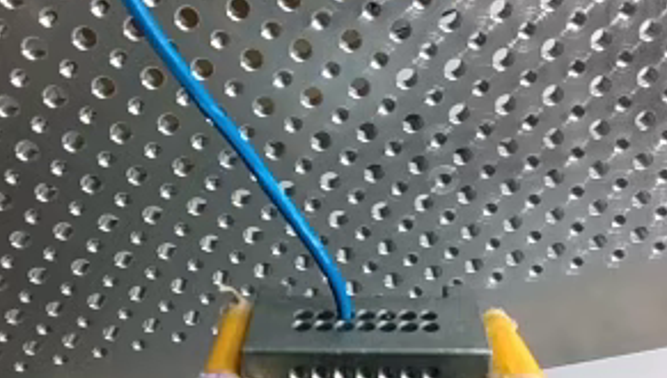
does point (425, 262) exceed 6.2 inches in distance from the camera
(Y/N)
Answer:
Y
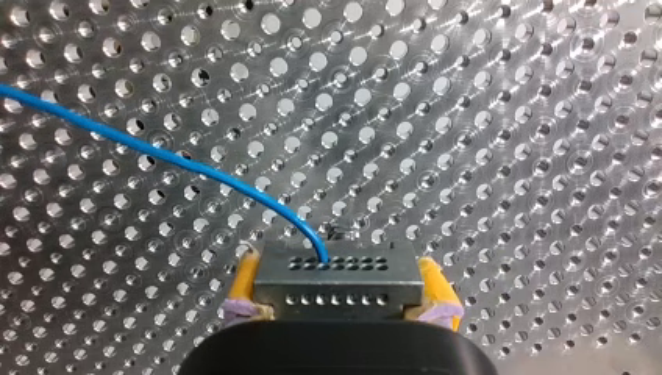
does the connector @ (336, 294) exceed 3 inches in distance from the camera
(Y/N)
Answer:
Y
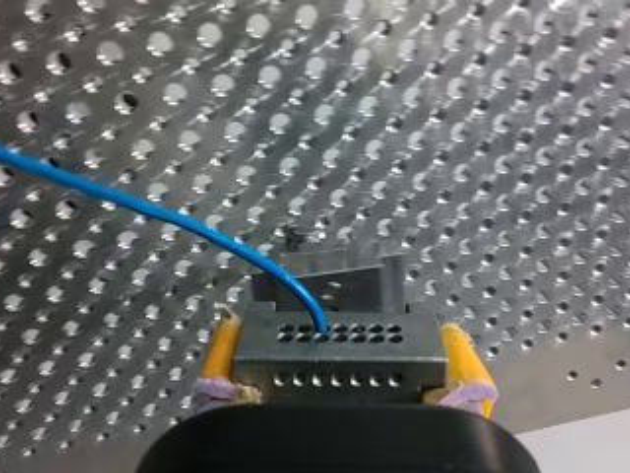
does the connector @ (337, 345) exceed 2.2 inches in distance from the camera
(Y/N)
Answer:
Y
